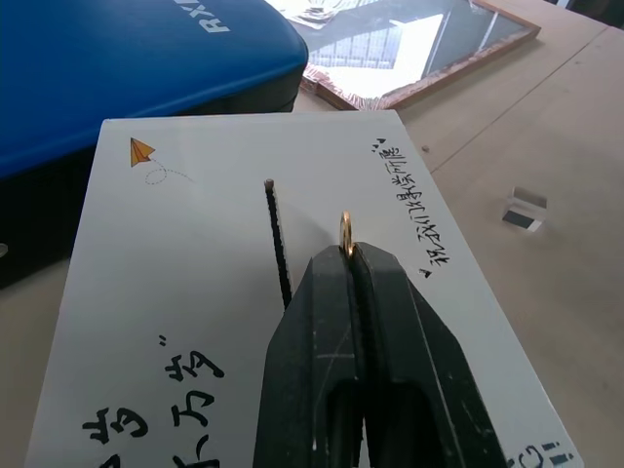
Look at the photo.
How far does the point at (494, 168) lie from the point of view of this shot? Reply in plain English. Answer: Maybe 370 mm.
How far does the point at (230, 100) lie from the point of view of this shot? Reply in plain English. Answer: Maybe 241 mm.
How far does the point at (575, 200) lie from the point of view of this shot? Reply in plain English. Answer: Maybe 355 mm.
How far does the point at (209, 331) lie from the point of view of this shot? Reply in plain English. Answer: Maybe 100 mm.
